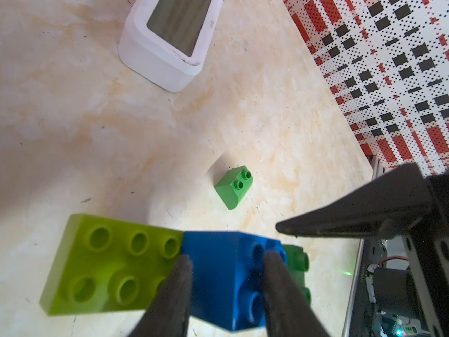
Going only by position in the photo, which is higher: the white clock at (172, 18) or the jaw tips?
the white clock at (172, 18)
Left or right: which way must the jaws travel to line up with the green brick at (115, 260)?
left
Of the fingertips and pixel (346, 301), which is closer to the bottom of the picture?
pixel (346, 301)
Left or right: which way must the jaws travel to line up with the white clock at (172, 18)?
left
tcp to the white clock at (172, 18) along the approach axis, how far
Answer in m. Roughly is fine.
0.18
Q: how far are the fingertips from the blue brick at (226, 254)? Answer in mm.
6
